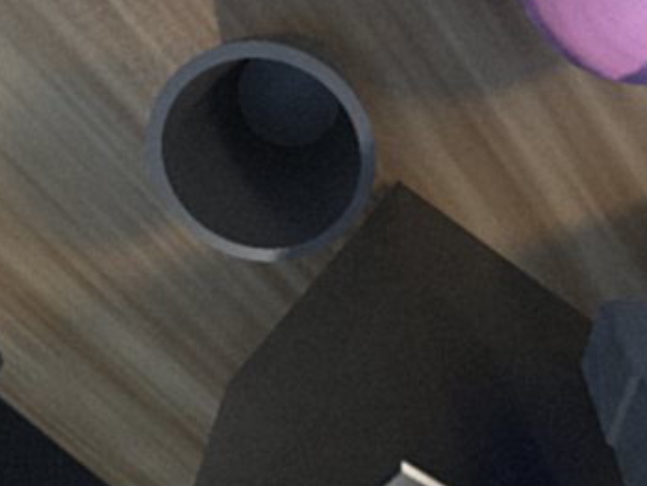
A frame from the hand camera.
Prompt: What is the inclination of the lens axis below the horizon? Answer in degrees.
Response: 62 degrees

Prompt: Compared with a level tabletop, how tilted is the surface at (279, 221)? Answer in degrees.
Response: 82 degrees

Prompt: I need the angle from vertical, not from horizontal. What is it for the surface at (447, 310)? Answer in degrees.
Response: 0 degrees

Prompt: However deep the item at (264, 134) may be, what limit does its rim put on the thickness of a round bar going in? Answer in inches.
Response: 1.6 inches

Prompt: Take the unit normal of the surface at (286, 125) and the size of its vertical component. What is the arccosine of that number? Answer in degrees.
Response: 0 degrees

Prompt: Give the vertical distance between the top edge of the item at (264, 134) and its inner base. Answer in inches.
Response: 1.7 inches

